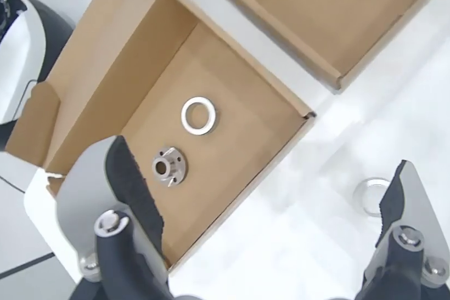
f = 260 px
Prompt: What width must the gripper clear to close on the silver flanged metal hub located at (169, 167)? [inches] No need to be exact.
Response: Roughly 2 in.

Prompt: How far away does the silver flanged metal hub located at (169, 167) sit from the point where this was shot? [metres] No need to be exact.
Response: 0.35 m.

